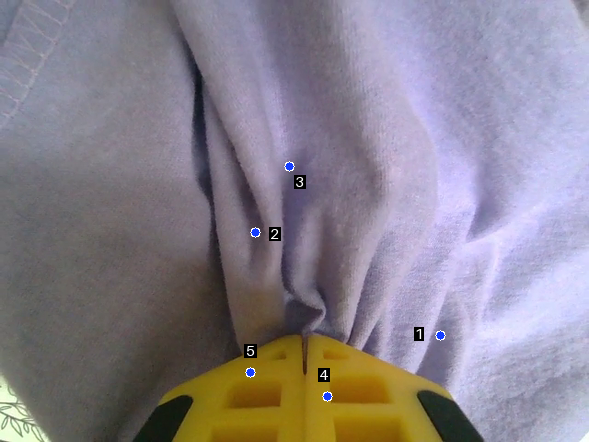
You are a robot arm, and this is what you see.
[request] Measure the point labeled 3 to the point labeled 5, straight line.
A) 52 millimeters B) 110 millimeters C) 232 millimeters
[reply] A
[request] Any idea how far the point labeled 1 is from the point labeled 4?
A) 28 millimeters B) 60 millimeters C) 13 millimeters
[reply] B
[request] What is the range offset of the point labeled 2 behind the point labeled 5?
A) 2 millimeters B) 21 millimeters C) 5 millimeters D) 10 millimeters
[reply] B
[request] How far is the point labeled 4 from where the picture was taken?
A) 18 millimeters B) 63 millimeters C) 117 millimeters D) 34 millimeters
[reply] B
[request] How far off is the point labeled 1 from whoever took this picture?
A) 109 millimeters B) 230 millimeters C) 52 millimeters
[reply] A
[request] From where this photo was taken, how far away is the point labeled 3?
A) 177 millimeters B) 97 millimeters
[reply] B
